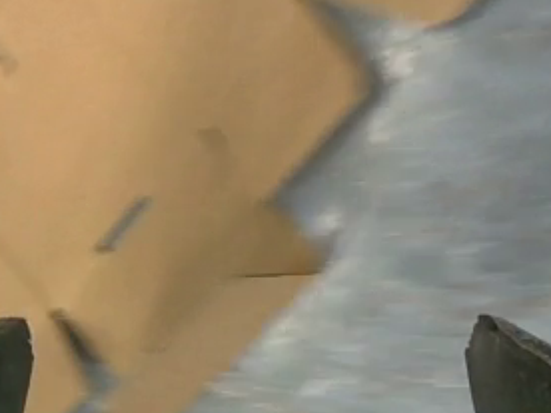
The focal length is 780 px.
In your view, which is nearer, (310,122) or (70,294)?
(310,122)

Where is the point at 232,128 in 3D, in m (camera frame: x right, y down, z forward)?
(-0.015, -0.027, 0.271)

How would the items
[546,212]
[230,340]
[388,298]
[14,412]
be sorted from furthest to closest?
[230,340]
[388,298]
[546,212]
[14,412]

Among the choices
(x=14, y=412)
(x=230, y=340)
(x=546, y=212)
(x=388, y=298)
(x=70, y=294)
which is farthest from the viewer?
(x=70, y=294)

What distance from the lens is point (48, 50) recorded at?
0.972 feet

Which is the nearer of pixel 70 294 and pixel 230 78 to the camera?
pixel 230 78

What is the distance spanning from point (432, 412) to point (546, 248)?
0.07 metres

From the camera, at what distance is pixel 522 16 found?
235mm

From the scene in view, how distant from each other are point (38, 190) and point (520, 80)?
18.4 centimetres

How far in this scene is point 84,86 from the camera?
0.29 metres

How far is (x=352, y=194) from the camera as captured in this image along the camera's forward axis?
0.26m

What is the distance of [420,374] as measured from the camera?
262mm

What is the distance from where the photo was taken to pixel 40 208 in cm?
30.8

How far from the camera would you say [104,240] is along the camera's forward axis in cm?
30.0

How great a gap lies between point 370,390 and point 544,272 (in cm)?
7.2

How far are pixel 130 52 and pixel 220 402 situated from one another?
5.27 inches

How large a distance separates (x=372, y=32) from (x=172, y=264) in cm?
11.0

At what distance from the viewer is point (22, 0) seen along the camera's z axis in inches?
11.70

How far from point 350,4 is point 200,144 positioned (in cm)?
7.0

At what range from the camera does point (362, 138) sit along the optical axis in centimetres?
25.8

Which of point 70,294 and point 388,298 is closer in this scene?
point 388,298

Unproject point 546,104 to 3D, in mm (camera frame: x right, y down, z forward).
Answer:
(80, -30, 235)

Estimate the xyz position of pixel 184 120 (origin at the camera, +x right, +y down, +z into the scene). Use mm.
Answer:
(-32, -30, 278)
